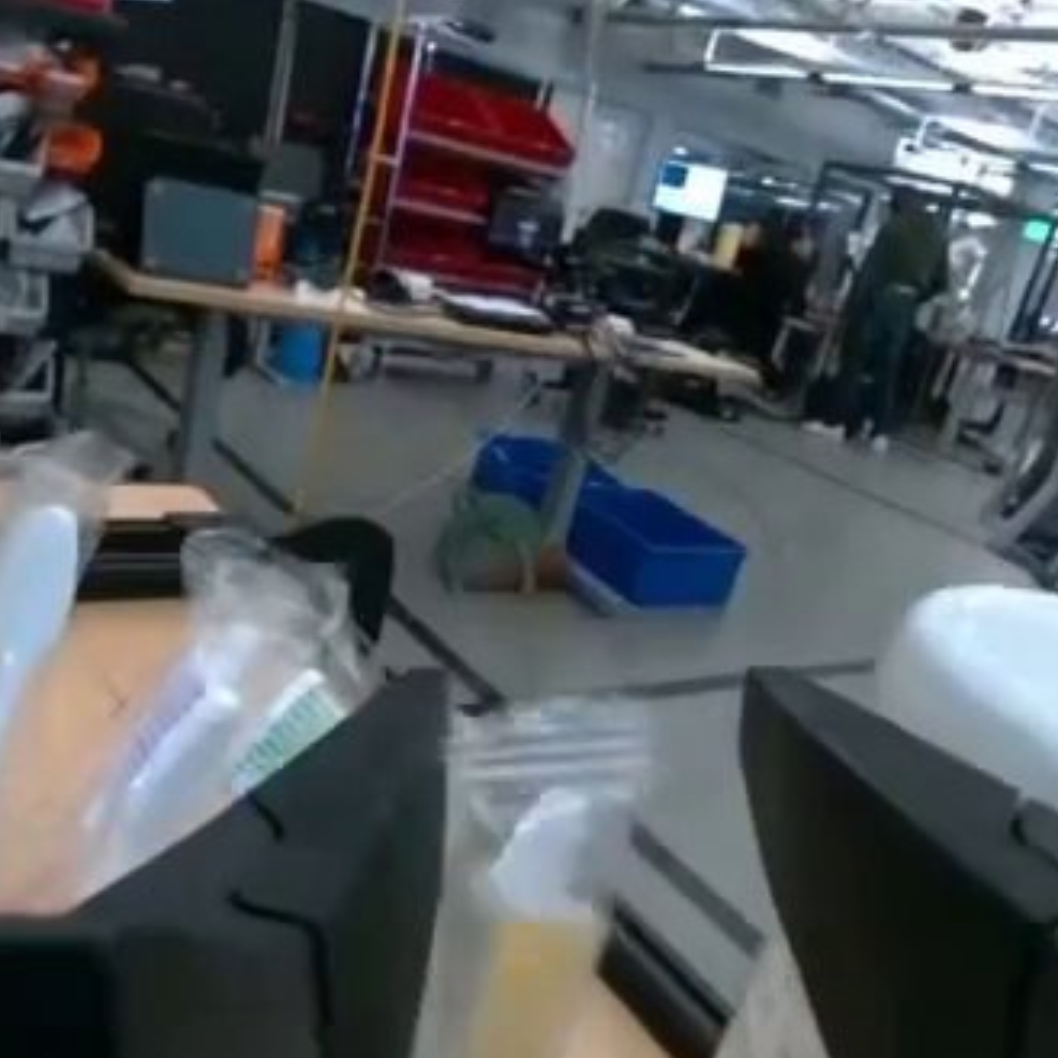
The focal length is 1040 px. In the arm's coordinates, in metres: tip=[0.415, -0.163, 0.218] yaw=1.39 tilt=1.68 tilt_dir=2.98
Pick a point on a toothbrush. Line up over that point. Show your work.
Toothbrush: pixel (20, 606)
Where the gripper would land: below the picture
Gap right in the picture ~ -0.100 m
Gap up in the picture ~ 0.103 m
Picture right, in the arm's axes = (cos(yaw), sin(yaw)) = (cos(1.39), sin(1.39)) = (0.180, 0.984)
Picture up, in the arm's axes = (-sin(yaw), cos(yaw)) = (-0.984, 0.180)
Move = gap right * picture right + gap up * picture up = -0.100 * (0.180, 0.984) + 0.103 * (-0.984, 0.180) = (-0.119, -0.080) m
New position = tip + move = (0.415, -0.163) + (-0.119, -0.080) = (0.296, -0.243) m
Distance to move = sqrt((-0.119)**2 + (-0.080)**2) = 0.143 m
Lined up before moving (within 0.02 m)? 0.143 >= 0.02, so no
